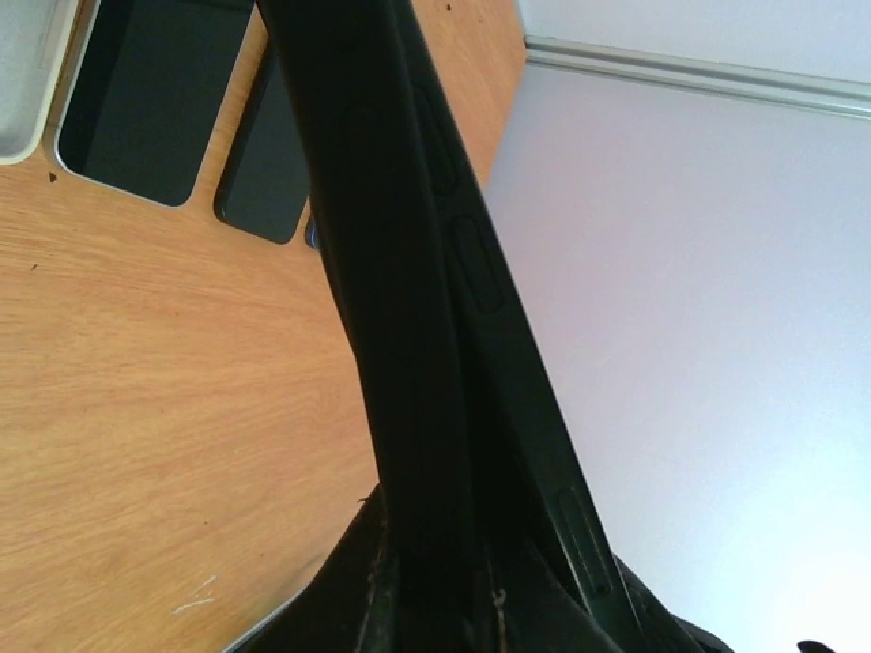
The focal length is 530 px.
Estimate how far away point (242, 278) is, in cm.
33.3
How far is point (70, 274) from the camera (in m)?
0.23
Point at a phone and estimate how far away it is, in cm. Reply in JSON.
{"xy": [153, 74], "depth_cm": 22.8}
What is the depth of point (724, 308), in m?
0.67
